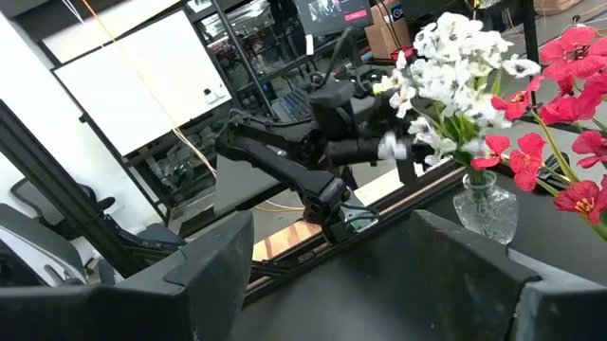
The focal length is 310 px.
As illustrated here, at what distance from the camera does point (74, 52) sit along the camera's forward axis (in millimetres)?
2939

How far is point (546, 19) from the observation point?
12.135 feet

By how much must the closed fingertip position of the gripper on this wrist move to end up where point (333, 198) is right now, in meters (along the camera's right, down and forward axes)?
(0.034, 0.034, 0.470)

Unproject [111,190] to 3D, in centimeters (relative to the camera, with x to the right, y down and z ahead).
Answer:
(-201.1, 20.7, 310.4)

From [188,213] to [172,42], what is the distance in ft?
5.615

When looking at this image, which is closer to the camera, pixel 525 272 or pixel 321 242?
pixel 525 272

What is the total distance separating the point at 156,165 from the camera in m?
3.427

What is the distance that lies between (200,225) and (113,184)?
42.03 inches

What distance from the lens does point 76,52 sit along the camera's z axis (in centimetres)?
294.0

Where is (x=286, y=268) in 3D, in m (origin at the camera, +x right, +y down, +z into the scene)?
(-0.047, 0.207, 0.649)

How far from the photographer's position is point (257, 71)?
343.1cm

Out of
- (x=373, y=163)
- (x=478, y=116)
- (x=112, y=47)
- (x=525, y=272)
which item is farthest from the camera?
(x=112, y=47)

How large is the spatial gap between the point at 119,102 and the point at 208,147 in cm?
93.7

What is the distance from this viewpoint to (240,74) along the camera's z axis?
3.349 m

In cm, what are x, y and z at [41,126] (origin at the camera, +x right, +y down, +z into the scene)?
(-242.8, -39.9, 275.8)

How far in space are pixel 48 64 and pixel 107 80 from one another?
560 mm

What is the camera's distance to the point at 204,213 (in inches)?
120.41

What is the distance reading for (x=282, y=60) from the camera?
345.6 centimetres

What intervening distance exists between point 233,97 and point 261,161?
2.597 metres

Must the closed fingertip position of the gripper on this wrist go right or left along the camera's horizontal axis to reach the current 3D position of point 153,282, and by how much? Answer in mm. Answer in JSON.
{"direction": "left", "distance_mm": 40}

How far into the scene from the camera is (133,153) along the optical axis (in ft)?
10.494

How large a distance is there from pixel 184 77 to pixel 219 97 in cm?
37.7

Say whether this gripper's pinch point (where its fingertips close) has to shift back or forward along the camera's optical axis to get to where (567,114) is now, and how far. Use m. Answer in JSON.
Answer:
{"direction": "forward", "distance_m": 0.098}

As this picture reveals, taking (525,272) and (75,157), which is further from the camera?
(75,157)

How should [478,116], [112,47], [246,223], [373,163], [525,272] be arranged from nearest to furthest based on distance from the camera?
1. [525,272]
2. [246,223]
3. [478,116]
4. [373,163]
5. [112,47]

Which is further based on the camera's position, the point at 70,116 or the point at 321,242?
the point at 70,116

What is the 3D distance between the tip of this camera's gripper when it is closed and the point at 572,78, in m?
0.201
